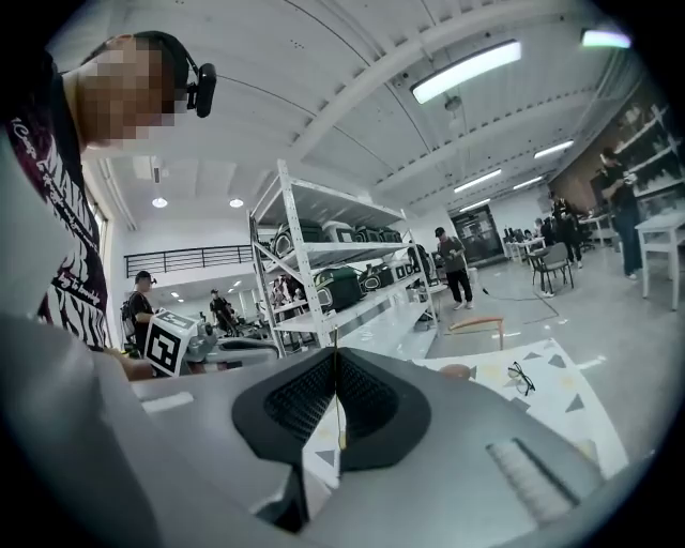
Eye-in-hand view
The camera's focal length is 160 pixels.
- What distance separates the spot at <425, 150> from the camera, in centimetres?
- About 217.7 centimetres
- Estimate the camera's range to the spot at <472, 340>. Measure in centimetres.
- About 158.8 centimetres
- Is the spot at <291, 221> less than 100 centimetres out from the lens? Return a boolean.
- True
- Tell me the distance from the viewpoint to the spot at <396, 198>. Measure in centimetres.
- About 386.0 centimetres
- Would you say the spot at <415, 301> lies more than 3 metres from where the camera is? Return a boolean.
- False
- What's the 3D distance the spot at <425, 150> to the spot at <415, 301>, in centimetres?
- About 247.0 centimetres
